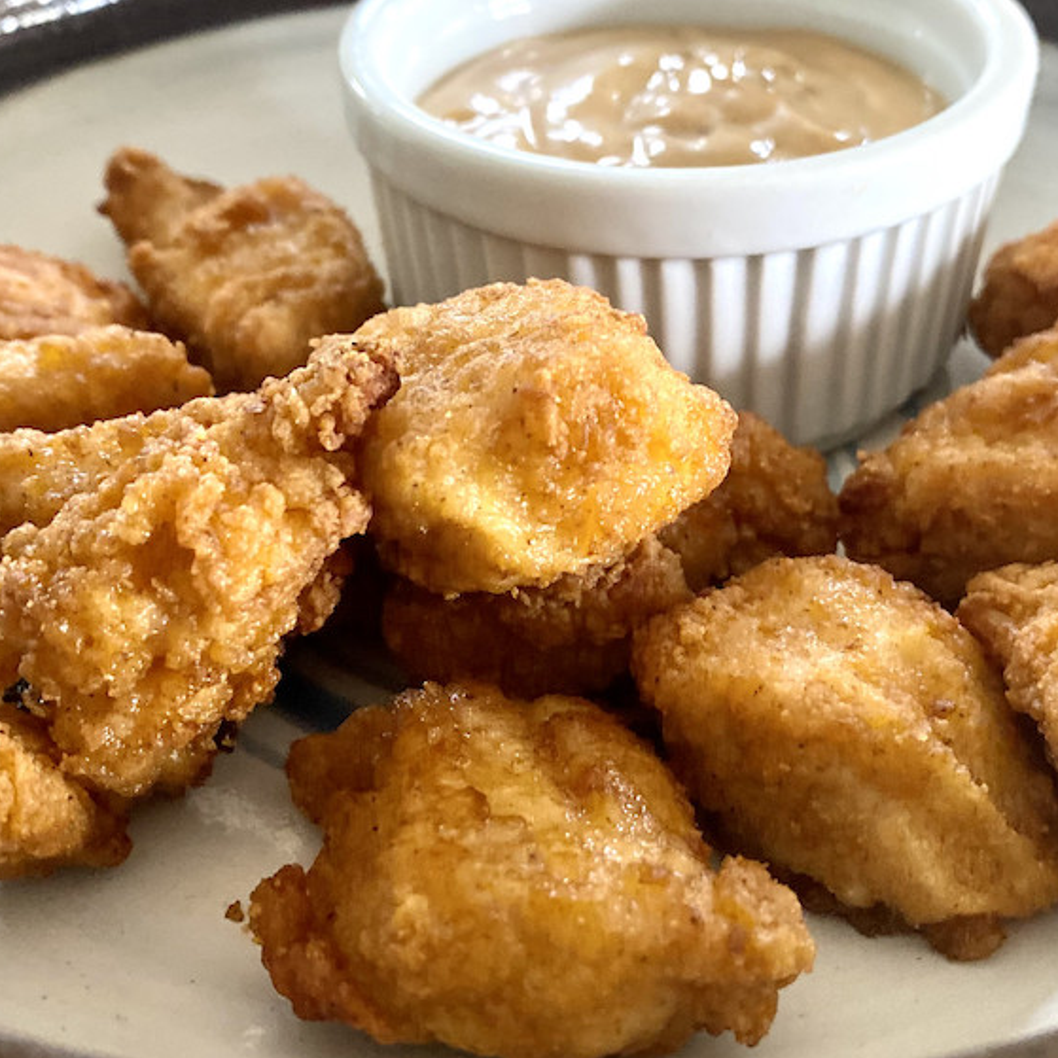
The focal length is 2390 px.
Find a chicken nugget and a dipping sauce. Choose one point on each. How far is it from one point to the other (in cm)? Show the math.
Chicken nugget: at (515, 888), depth ~ 18.6 cm
Dipping sauce: at (678, 95), depth ~ 25.5 cm
Difference across the image ~ 7.5 cm
Depth difference = 25.5 - 18.6 = 6.9 cm
Total distance = sqrt(difference across the image**2 + depth difference**2) = sqrt(7.5**2 + 6.9**2) = 10.2 cm
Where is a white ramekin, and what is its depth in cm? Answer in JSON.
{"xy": [706, 237], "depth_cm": 23.1}
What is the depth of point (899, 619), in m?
0.208
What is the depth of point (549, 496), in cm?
19.4
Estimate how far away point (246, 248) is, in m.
0.251
